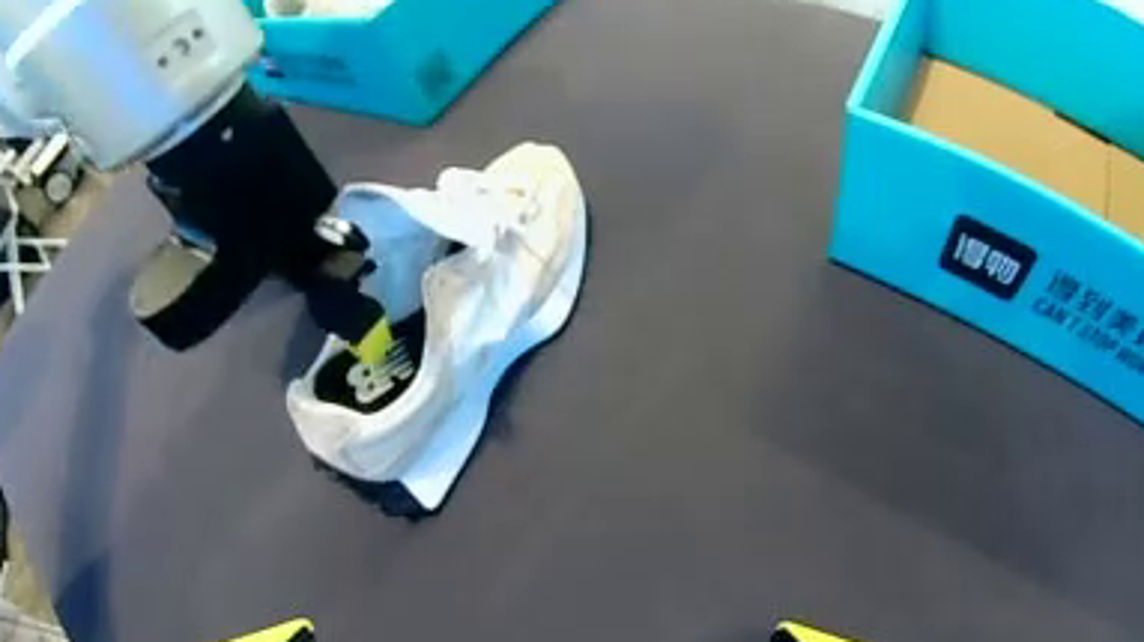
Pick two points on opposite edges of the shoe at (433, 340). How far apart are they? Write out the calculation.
Real size ~ 21.1 cm
Edges: (397, 480), (477, 171)
Apparent size = sqrt((477 - 397)**2 + (480 - 171)**2) = 319 px
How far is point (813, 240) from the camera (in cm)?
42.1
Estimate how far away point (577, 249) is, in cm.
44.6
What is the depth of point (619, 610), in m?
0.361
